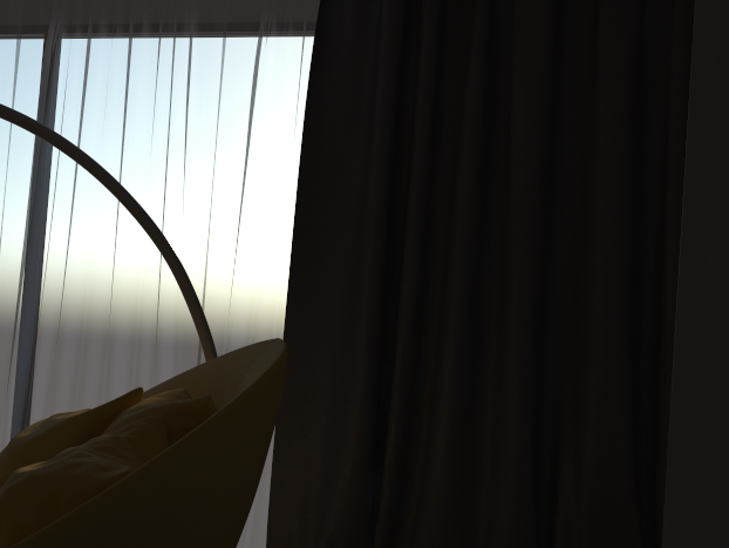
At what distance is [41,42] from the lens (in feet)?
17.1

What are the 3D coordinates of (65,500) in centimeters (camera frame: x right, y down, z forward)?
(-60, 46, 210)

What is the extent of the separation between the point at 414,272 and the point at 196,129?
1421 millimetres

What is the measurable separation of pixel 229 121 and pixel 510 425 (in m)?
1.96

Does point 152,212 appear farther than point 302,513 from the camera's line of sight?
Yes

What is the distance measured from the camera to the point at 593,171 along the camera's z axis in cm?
395

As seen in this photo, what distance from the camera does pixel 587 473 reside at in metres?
3.89

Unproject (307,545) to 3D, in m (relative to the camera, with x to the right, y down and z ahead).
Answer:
(-0.23, 1.10, 4.14)

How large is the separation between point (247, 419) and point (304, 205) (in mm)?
2118

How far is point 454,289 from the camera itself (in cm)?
408

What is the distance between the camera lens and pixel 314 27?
4.75 m

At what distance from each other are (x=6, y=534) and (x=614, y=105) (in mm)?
2724

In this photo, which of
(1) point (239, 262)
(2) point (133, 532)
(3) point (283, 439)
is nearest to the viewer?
(2) point (133, 532)

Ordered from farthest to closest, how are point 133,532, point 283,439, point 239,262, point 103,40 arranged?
point 103,40 > point 239,262 > point 283,439 > point 133,532

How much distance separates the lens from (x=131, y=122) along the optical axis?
497 cm

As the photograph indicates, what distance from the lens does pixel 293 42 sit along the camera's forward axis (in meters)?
4.84

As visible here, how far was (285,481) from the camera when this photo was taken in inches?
165

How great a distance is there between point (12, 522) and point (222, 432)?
0.46 metres

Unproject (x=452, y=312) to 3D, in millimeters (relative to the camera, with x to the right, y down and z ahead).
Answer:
(352, 154, 4076)

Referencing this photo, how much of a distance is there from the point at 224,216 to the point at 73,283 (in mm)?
817

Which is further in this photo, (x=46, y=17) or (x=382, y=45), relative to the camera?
(x=46, y=17)

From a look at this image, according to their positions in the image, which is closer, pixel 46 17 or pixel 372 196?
pixel 372 196

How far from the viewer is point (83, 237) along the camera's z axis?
5027 millimetres
